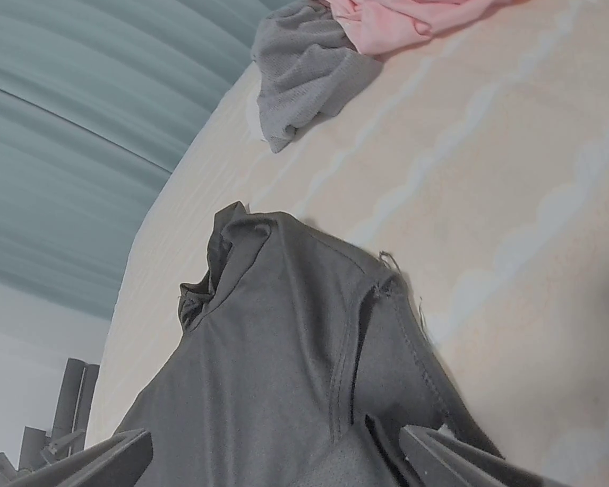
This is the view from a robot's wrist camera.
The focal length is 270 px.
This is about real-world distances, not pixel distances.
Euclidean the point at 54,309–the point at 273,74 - 281 cm
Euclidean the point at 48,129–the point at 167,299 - 156 cm
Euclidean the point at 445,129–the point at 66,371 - 268 cm
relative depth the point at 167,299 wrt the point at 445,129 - 24 cm
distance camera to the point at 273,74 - 28 cm
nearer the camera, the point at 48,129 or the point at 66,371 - the point at 48,129
